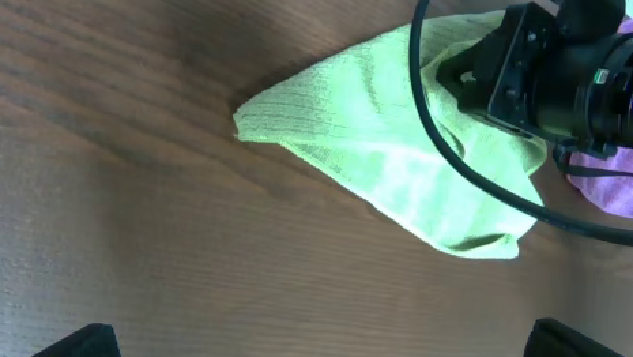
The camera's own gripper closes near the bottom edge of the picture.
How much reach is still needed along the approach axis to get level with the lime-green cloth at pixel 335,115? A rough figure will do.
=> 22 cm
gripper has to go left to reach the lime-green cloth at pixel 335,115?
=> no
